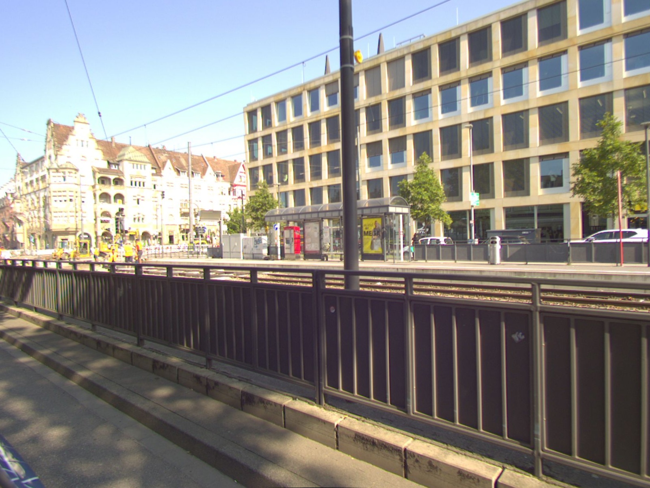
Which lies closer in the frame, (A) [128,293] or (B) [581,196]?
(A) [128,293]

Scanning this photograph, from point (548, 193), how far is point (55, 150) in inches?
3117

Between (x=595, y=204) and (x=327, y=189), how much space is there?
2755 centimetres

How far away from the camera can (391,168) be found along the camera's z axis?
40551 millimetres

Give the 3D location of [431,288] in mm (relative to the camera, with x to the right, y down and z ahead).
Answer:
(3312, 1347, 12654)

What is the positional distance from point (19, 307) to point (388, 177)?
116 feet

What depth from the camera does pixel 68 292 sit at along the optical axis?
6182 millimetres

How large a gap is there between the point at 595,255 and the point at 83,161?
83.9m

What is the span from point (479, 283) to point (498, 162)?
24135mm

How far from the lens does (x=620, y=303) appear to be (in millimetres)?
8543

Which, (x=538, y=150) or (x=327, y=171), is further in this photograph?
(x=327, y=171)

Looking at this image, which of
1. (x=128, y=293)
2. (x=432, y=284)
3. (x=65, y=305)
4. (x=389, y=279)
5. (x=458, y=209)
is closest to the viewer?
(x=128, y=293)

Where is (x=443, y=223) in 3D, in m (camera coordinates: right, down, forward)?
(8.78, -1.53, 30.24)

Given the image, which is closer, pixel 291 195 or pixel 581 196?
pixel 581 196

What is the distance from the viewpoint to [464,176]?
1400 inches

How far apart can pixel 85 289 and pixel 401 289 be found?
838 cm

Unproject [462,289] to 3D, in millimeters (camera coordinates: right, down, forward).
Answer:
(4098, 1315, 12089)

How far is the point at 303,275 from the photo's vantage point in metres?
17.6

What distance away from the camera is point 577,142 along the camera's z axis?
30010mm

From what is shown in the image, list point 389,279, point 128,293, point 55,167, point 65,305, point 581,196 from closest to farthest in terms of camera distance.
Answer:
1. point 128,293
2. point 65,305
3. point 389,279
4. point 581,196
5. point 55,167

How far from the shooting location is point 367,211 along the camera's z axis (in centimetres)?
1840

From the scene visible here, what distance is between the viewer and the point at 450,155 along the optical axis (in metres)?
36.7

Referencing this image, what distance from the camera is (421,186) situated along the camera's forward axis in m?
30.3
